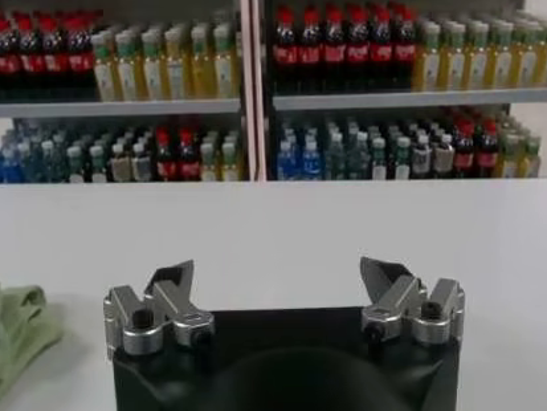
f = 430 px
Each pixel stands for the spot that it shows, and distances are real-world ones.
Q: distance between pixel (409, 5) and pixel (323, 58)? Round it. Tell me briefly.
Approximately 0.5 metres.

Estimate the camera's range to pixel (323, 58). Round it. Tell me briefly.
Depth: 1.3 metres.

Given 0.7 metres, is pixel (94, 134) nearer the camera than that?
no

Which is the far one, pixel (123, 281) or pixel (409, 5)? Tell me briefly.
Pixel (409, 5) is farther.

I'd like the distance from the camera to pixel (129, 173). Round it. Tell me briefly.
Roughly 1.4 metres.

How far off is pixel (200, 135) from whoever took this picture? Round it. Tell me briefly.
Maybe 1.5 metres.

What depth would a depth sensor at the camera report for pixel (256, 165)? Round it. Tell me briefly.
Close to 1.3 metres.

